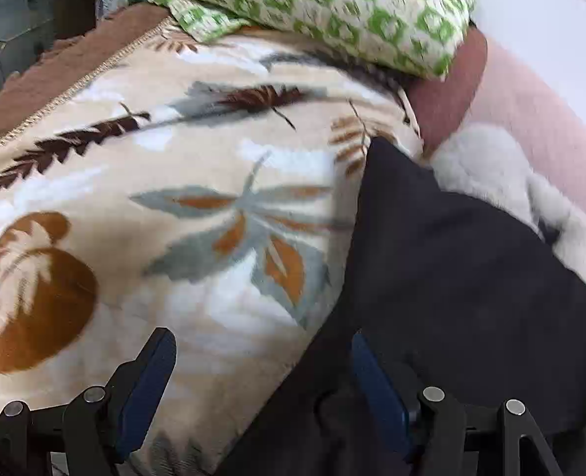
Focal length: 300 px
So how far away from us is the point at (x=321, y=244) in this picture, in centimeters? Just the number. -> 23.6
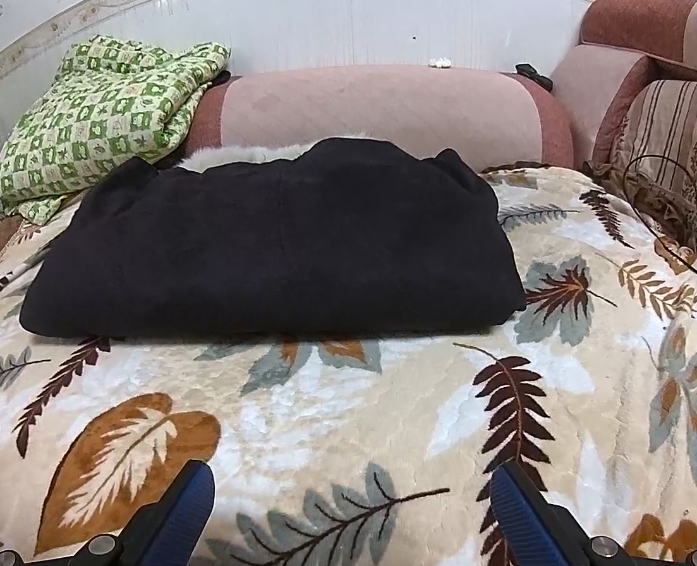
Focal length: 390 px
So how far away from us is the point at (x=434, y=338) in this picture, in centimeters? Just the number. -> 31.7
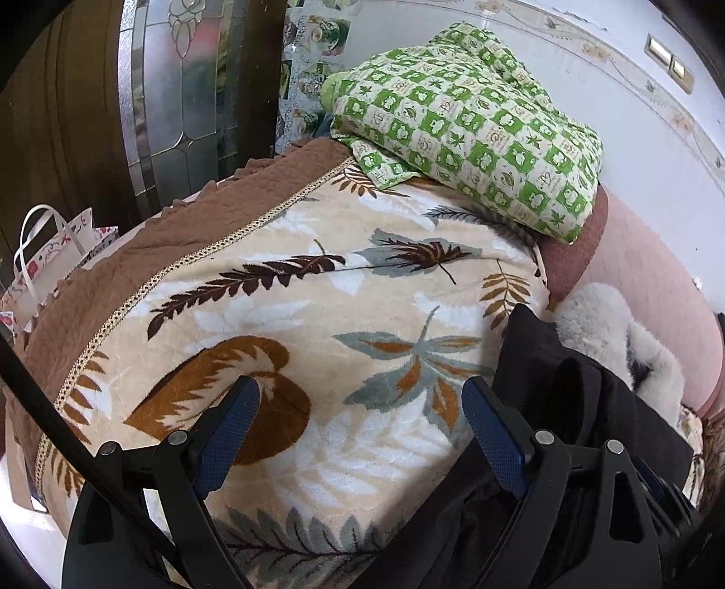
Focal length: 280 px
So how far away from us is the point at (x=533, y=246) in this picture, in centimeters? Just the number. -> 44.7
